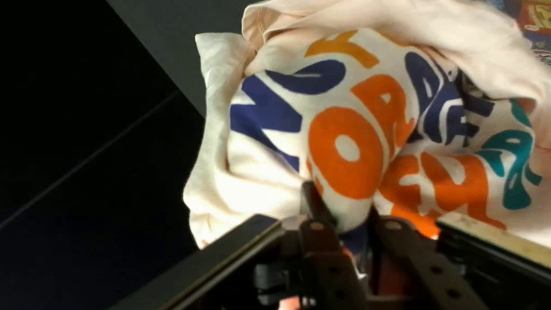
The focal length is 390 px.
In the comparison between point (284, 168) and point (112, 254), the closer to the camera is point (284, 168).
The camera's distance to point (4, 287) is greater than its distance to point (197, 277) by 143.3 centimetres.
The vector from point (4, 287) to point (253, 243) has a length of 184.8 centimetres.
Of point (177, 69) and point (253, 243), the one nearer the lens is point (253, 243).
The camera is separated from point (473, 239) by 12.1 centimetres.
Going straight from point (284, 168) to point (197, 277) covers 7.7 centimetres.
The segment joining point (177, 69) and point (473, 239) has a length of 214.5 centimetres.
